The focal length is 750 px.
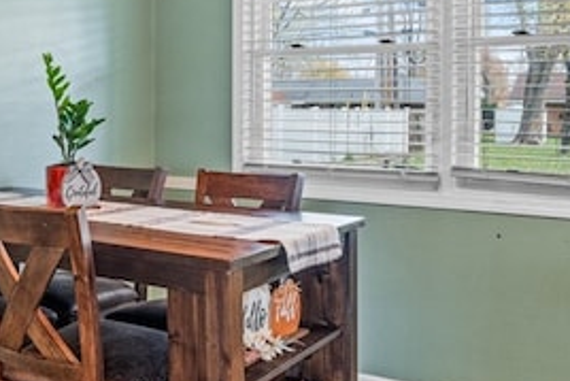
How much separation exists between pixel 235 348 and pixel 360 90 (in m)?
1.90

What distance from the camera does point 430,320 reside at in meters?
3.29

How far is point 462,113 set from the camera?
3.18 meters

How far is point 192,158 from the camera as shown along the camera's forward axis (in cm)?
381

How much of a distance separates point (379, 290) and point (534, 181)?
2.59 feet

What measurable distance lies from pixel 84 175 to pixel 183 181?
1356 millimetres

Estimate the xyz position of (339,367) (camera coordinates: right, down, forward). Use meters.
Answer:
(0.15, 0.51, 2.32)

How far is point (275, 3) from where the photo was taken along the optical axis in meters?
3.56

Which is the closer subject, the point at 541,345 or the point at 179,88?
the point at 541,345

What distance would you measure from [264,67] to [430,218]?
3.45ft

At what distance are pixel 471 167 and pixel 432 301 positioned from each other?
0.58 m

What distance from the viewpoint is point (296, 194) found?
8.62ft

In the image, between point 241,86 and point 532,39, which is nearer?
point 532,39

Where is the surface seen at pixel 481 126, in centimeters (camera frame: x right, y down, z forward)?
(78, -27, 316)

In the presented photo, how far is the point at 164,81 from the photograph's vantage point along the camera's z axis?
12.6 ft

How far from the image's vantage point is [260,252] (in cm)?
180

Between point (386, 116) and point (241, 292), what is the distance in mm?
1782

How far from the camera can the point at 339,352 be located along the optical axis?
2.31 meters

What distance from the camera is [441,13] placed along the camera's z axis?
10.4 feet

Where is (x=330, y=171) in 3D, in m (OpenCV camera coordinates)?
(0.20, -0.09, 3.47)

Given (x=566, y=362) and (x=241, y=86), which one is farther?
(x=241, y=86)
